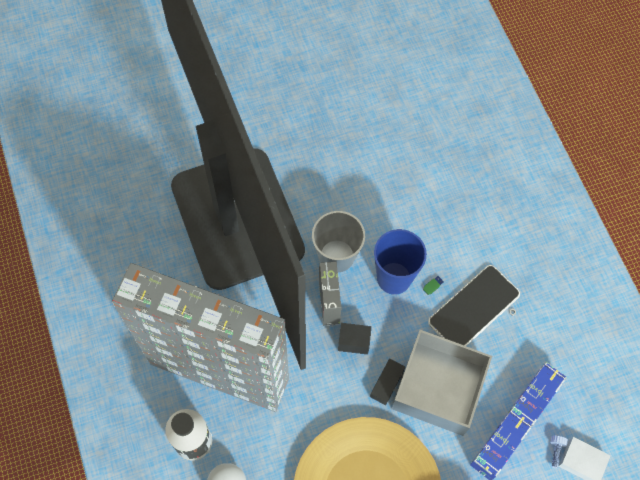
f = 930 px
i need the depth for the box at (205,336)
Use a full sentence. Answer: The z-distance from the camera to the box at (205,336) is 113 cm.
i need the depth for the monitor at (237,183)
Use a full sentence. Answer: The z-distance from the camera to the monitor at (237,183) is 125 cm.
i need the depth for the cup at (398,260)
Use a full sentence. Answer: The z-distance from the camera to the cup at (398,260) is 148 cm.
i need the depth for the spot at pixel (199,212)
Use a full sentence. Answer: The z-distance from the camera to the spot at pixel (199,212) is 151 cm.
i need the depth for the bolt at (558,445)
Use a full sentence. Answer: The z-distance from the camera to the bolt at (558,445) is 137 cm.
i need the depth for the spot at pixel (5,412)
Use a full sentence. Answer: The z-distance from the camera to the spot at pixel (5,412) is 205 cm.
